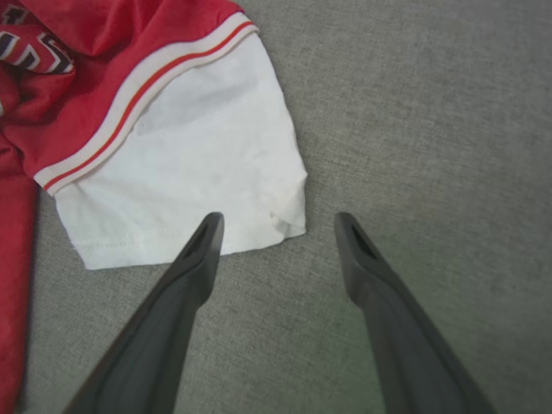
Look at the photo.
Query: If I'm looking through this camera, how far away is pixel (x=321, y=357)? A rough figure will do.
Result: 13 cm
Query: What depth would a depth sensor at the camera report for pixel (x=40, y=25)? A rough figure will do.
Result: 16 cm
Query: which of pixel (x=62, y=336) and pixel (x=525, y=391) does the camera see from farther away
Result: Pixel (x=62, y=336)
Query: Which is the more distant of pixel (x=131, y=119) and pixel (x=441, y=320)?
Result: Pixel (x=131, y=119)
